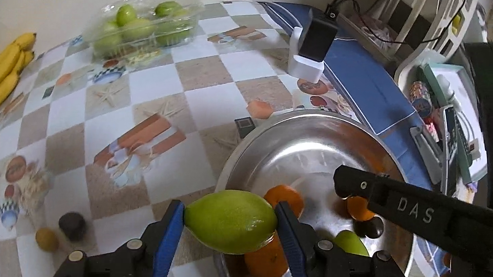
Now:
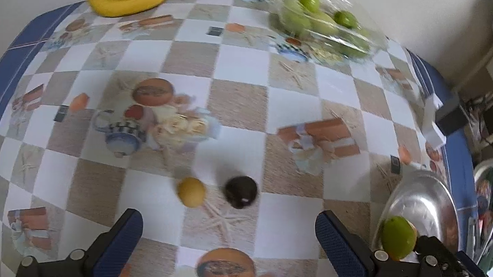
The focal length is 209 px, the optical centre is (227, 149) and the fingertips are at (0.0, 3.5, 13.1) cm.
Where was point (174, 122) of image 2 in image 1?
[29, 187]
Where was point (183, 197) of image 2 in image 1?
[43, 246]
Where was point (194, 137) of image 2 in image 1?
[41, 194]
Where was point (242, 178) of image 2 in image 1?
[65, 215]
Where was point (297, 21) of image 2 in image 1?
[107, 43]
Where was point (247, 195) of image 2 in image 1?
[77, 227]
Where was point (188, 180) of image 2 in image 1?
[40, 231]
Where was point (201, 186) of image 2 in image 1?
[50, 232]
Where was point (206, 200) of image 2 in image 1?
[60, 242]
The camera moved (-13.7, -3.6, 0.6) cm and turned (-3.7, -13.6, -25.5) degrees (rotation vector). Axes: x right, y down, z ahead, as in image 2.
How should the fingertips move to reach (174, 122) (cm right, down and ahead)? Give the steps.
Match in image 1: (29, 187)
Lens distortion: too large to triangulate
Depth ≈ 21.1 cm
Right of the camera ≈ -5.5 cm
Down from the camera ≈ -2.8 cm
From the fingertips = (right, down, depth) - fingertips = (-5.5, -2.8, 21.1) - (0.0, 3.5, 13.1) = (-5.5, -6.3, 8.0) cm
Is that point where the fingertips would close? no
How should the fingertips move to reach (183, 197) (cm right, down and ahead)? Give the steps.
Match in image 1: (43, 246)
Lens distortion: too large to triangulate
Depth ≈ 16.7 cm
Right of the camera ≈ -3.7 cm
Down from the camera ≈ 4.0 cm
From the fingertips = (right, down, depth) - fingertips = (-3.7, 4.0, 16.7) - (0.0, 3.5, 13.1) = (-3.7, 0.5, 3.6) cm
Is that point where the fingertips would close? no
